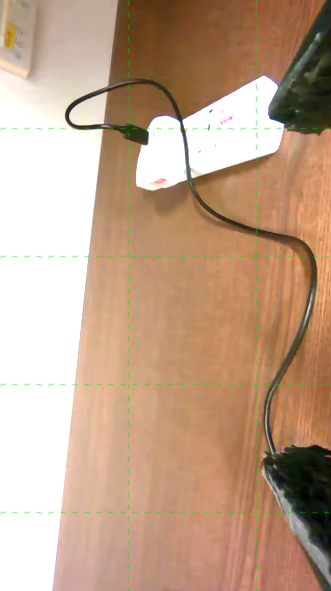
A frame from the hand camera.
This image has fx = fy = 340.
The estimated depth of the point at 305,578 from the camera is 0.249 m.
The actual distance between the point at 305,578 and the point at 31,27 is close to 0.773 m.
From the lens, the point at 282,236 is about 0.288 m away.
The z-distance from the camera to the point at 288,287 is 0.279 m.
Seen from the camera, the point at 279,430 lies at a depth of 0.276 m.
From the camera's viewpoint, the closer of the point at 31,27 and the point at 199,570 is the point at 199,570.
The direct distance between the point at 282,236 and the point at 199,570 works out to 0.322 m.
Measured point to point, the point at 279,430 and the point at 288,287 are 0.115 m apart.
